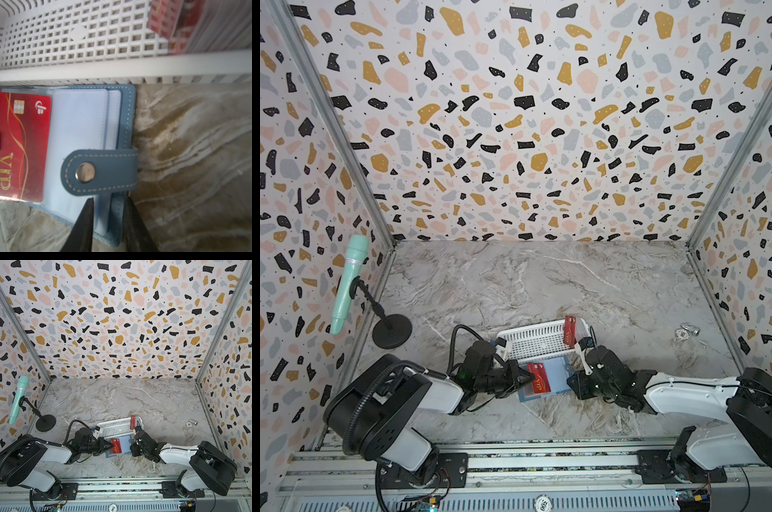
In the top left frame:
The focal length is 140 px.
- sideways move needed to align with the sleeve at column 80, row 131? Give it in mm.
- left: 20 mm
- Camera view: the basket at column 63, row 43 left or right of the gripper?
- left
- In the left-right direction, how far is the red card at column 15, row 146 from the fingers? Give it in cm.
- left: 7.9 cm
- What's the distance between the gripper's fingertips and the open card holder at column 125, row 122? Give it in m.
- 0.054 m
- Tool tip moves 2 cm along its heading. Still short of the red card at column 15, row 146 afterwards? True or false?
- true
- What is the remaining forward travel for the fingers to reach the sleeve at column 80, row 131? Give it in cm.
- 3.3 cm
